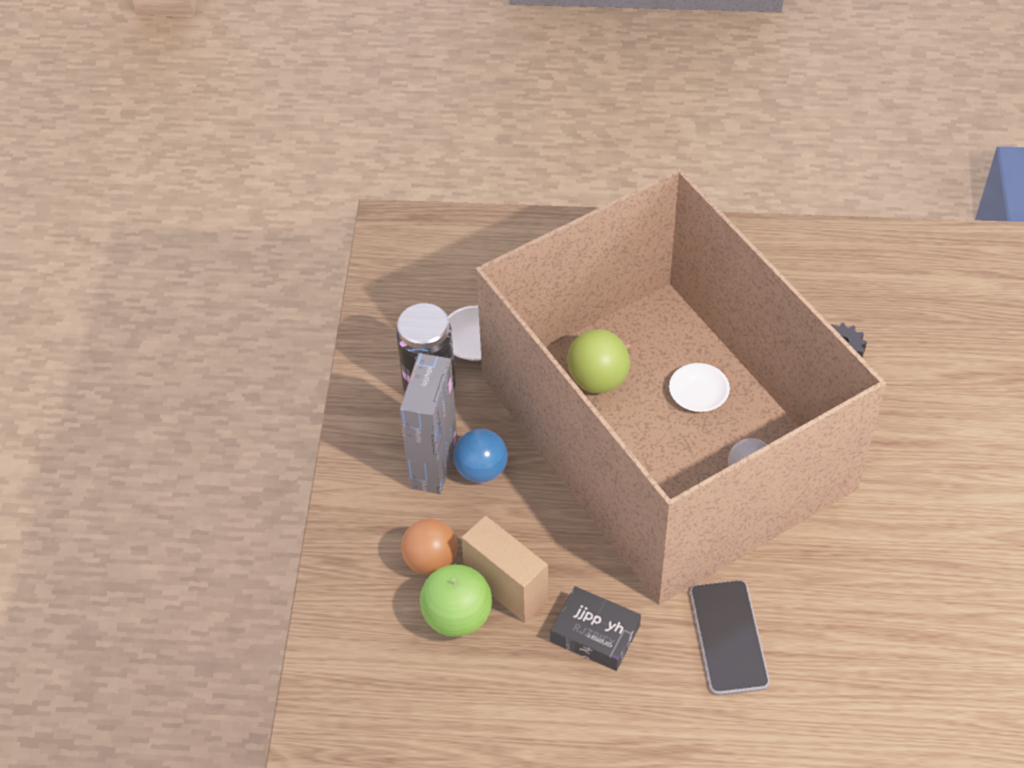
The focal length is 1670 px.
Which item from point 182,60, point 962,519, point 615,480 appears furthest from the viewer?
point 182,60

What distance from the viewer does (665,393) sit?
7.065ft

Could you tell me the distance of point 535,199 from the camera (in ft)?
11.372

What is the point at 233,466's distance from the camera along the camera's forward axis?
308.3 cm

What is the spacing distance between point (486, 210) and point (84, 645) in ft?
3.645

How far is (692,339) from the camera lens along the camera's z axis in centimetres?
220.5

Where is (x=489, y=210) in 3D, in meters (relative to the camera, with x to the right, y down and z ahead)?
(-0.032, -0.245, 2.354)

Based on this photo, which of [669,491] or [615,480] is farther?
[669,491]

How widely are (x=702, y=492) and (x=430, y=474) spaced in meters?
0.378

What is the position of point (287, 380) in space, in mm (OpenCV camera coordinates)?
(-430, -7, 3199)

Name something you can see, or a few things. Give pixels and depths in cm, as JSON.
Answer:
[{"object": "box", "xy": [507, 568], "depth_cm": 190.9}, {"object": "ball", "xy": [480, 455], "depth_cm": 203.2}]

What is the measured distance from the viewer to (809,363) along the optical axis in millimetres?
2015

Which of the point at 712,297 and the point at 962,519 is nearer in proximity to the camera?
the point at 962,519

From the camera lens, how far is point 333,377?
2.184 metres

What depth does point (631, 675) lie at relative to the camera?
191.9cm

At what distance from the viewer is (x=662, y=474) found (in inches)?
81.85

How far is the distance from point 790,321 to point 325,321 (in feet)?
4.777

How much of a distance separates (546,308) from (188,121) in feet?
5.678
